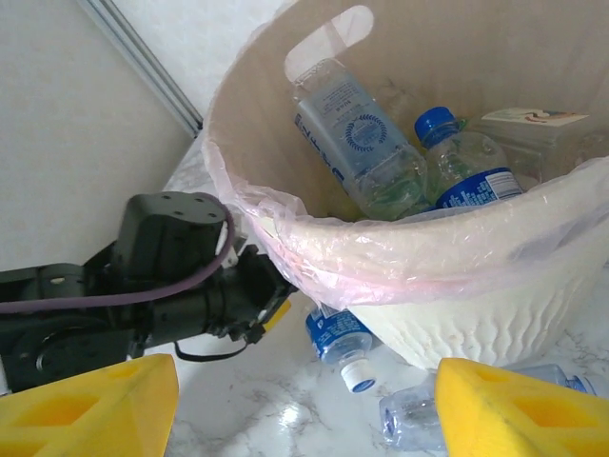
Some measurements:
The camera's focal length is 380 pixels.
If the hand keeps moving straight where it points, how far until the fingertips are level with the bin located at (457, 287)?
Answer:
Roughly 7.2 cm.
Do you know how far the fingertips are from the pinkish translucent liner located at (400, 260)?
Answer:
Close to 7.2 cm.
how much to nudge the hand left or right for the bin located at (457, 287)
Answer:
That's 6.7 cm right.
